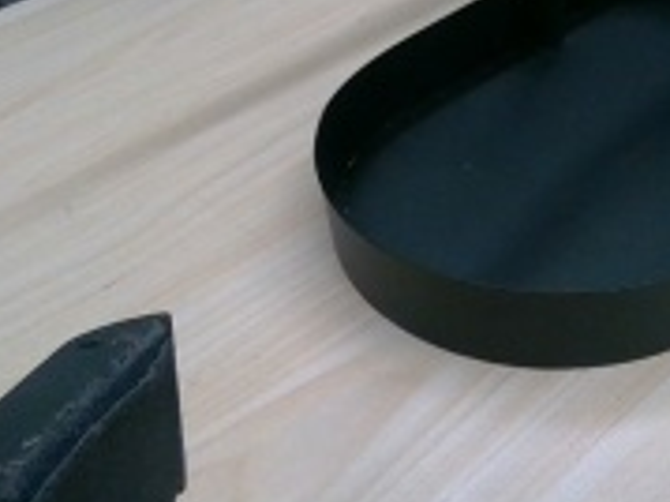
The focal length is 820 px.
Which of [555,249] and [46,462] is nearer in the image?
[46,462]

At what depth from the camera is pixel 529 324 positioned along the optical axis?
0.21 metres

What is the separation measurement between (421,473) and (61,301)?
141mm

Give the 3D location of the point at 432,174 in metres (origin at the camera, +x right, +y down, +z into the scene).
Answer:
(0.035, -0.027, 0.289)

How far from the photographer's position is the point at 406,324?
0.24 meters

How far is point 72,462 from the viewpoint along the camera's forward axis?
0.07 metres

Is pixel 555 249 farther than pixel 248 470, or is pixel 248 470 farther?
pixel 555 249

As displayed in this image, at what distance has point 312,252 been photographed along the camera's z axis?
0.28 metres

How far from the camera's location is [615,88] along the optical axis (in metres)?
0.31

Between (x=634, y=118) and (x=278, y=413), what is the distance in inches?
6.78

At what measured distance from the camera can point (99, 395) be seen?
0.265ft

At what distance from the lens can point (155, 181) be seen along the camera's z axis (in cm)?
32.3

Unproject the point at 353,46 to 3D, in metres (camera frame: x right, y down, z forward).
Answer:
(0.010, -0.092, 0.377)

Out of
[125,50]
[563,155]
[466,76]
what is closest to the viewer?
[563,155]

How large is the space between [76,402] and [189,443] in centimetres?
15.4

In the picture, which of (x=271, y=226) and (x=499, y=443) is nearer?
(x=499, y=443)

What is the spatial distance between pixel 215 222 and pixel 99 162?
7.1cm

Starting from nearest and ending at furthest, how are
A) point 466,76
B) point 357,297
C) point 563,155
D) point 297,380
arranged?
point 297,380 → point 357,297 → point 563,155 → point 466,76

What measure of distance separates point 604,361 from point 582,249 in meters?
0.04

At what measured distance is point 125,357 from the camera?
8.7 centimetres

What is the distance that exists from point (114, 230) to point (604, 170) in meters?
0.18

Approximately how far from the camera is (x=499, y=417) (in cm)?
21.2

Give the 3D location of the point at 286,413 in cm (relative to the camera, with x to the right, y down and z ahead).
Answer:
(-1.3, 4.5, 22.7)
